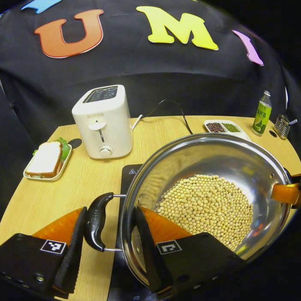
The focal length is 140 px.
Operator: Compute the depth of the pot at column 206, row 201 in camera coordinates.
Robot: 19.8cm
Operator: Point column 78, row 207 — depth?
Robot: 20.8cm
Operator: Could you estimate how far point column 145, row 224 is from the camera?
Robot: 10.1cm
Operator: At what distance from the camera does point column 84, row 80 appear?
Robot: 40.9cm
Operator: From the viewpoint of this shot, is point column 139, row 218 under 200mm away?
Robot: Yep
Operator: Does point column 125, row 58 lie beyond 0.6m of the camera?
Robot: Nope
